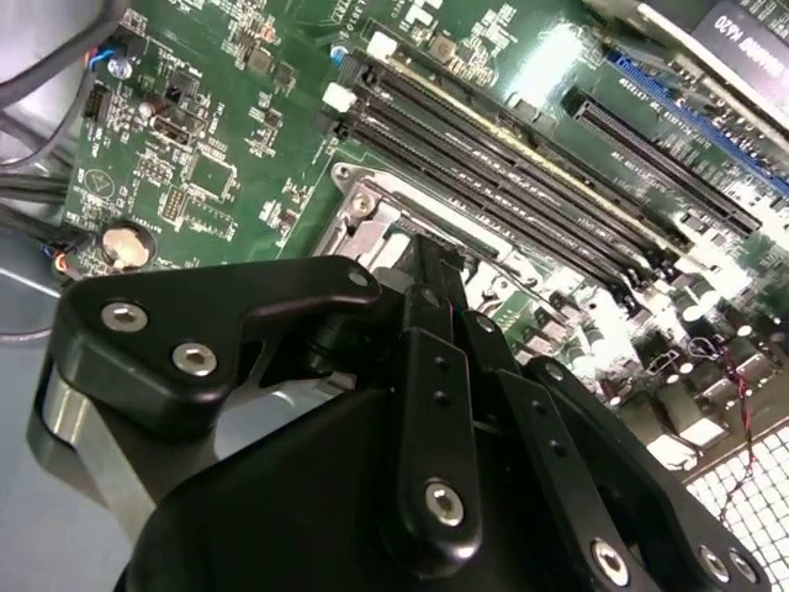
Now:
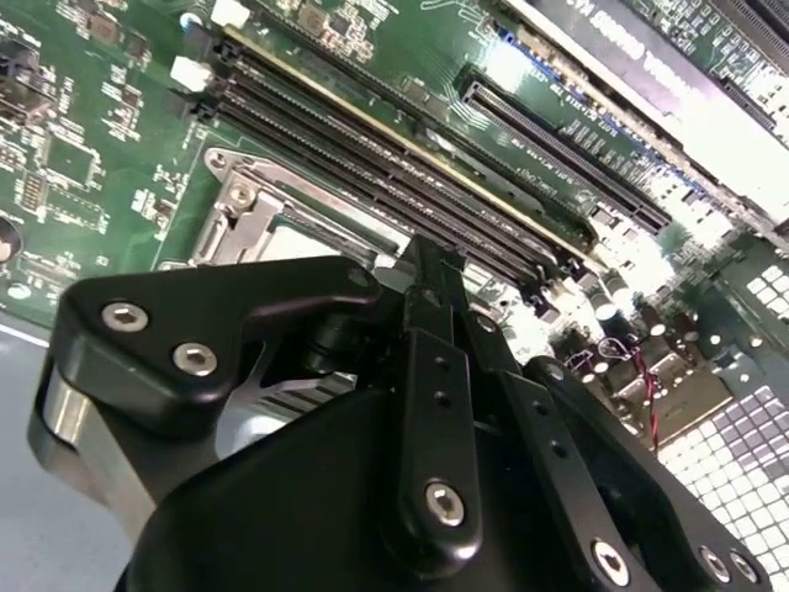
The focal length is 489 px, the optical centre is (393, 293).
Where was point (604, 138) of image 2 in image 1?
[698, 150]
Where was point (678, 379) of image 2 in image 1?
[763, 379]
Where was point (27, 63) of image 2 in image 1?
[188, 92]
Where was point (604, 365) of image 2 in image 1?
[689, 366]
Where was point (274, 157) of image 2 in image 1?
[393, 170]
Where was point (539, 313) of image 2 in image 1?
[631, 314]
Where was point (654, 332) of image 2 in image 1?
[740, 333]
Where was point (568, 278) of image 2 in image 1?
[659, 280]
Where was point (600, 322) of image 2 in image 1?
[686, 324]
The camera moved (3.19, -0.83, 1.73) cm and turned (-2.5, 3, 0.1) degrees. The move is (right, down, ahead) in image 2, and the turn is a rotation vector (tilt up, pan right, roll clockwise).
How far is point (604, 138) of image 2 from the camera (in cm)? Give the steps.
Same point in image 1: (698, 150)
Lens distortion: small
Corrected for the turn = (698, 150) rotated by (2.5, -3, -0.1) degrees = (667, 131)
Disparity in x = 667 - 604 = 63 px
Pixels from centre = 667 - 393 = 274 px
Depth = (focal length * move right - pixels from centre * move ahead) / disparity = (489 * 3.19 - 274 * 1.73) / 63 = (1559.91 - 474.02) / 63 = 1085.89 / 63 = 17.2 cm
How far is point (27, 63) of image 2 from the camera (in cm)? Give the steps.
Same point in image 1: (188, 92)
Lens distortion: small
Corrected for the turn = (188, 92) rotated by (2.5, -3, -0.1) degrees = (152, 62)
Disparity in x = 152 - 27 = 125 px
Pixels from centre = 152 - 393 = -241 px
Depth = (focal length * move right - pixels from centre * move ahead) / disparity = (489 * 3.19 - (-241) * 1.73) / 125 = (1559.91 - (-416.93)) / 125 = 1976.84 / 125 = 15.8 cm
